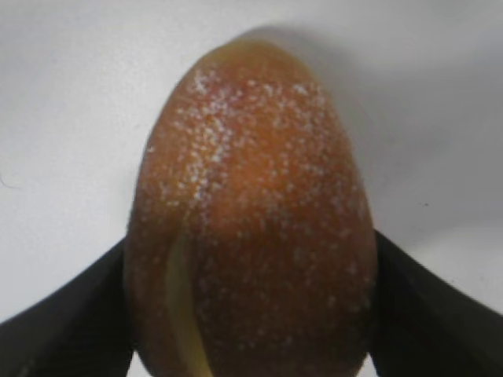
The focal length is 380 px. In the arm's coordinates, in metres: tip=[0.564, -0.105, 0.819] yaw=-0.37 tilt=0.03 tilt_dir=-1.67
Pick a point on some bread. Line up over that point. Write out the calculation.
Bread: at (251, 197)
Where the gripper would land: (249, 254)
Gap right in the picture ~ 0.000 m
Gap up in the picture ~ 0.036 m
Picture right, in the arm's axes = (cos(yaw), sin(yaw)) = (cos(-0.37), sin(-0.37)) = (0.932, -0.362)
Picture up, in the arm's axes = (-sin(yaw), cos(yaw)) = (0.362, 0.932)
Move = gap right * picture right + gap up * picture up = 0.000 * (0.932, -0.362) + 0.036 * (0.362, 0.932) = (0.013, 0.034) m
Goal = tip + move = (0.564, -0.105) + (0.013, 0.034) = (0.577, -0.071) m
Distance to move = sqrt(0.013**2 + 0.034**2) = 0.036 m
Already lined up (within 0.02 m)? 0.036 >= 0.02, so no
